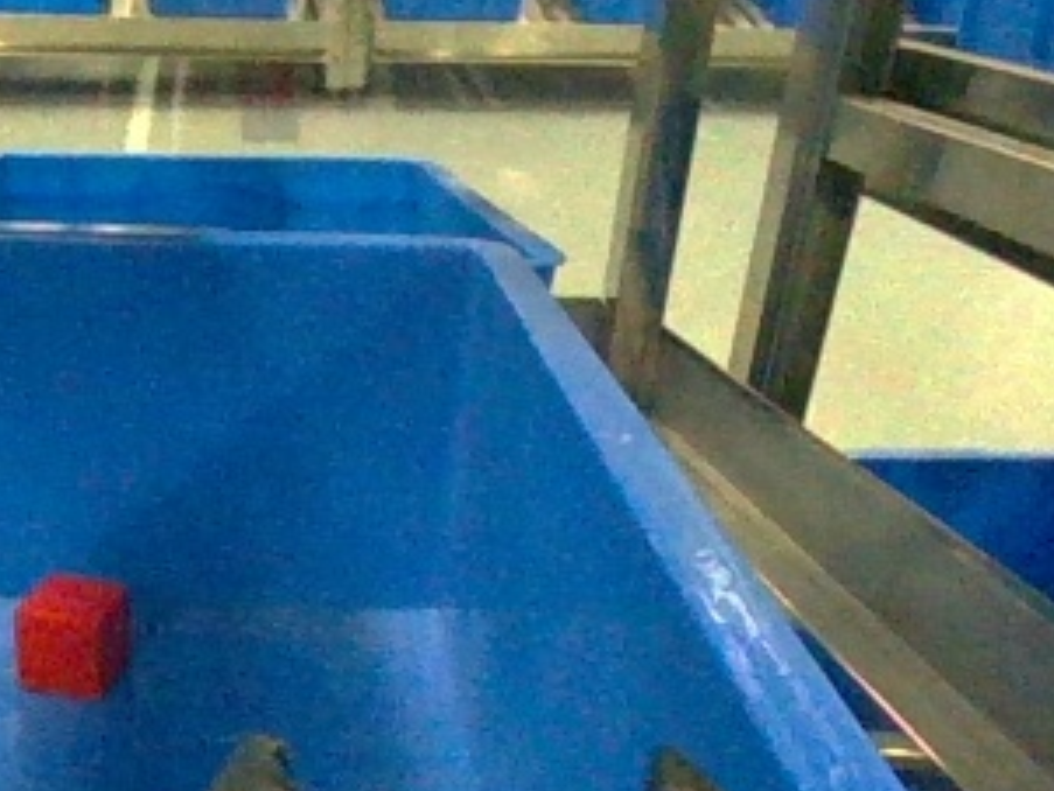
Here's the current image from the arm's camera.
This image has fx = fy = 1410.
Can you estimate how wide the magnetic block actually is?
Close to 4.5 centimetres.
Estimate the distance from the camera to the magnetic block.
The magnetic block sits about 54.5 centimetres away.
